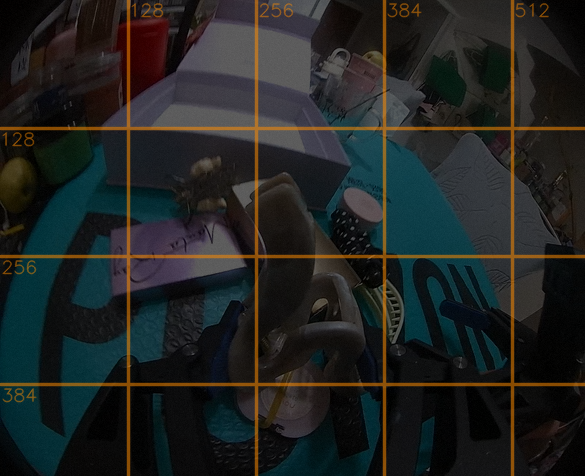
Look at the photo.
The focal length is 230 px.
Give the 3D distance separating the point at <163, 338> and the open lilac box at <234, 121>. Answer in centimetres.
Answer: That's roughly 28.9 cm.
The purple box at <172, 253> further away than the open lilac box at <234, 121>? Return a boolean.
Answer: False
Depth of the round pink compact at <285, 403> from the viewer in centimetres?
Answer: 10.1 cm.
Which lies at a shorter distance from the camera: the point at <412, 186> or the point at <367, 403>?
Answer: the point at <367, 403>
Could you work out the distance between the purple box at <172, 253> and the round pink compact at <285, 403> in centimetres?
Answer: Approximately 11.1 cm.
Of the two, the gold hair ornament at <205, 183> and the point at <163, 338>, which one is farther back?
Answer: It's the gold hair ornament at <205, 183>.
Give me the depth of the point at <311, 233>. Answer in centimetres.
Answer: About 6.4 cm.
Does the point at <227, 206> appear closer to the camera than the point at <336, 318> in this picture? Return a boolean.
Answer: False
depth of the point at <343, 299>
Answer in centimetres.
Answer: About 9.0 cm.
